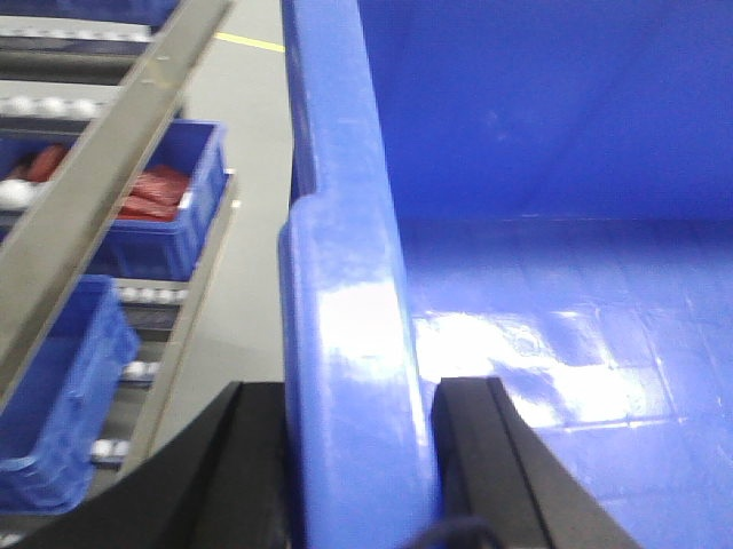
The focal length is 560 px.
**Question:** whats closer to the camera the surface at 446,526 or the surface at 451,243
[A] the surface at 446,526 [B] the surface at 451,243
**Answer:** A

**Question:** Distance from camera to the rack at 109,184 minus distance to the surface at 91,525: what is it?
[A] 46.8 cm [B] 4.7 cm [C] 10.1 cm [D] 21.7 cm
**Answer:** A

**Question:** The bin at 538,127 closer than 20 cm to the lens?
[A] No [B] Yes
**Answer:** A

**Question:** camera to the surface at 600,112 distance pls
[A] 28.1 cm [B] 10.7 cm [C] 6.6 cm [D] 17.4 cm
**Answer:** A

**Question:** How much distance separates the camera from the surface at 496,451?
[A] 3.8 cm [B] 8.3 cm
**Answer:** B

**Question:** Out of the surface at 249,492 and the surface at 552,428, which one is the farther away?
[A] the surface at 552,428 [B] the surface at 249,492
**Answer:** A

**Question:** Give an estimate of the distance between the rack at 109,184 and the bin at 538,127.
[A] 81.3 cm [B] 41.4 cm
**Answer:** B

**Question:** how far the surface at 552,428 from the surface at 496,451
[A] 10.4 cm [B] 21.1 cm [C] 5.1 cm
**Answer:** B

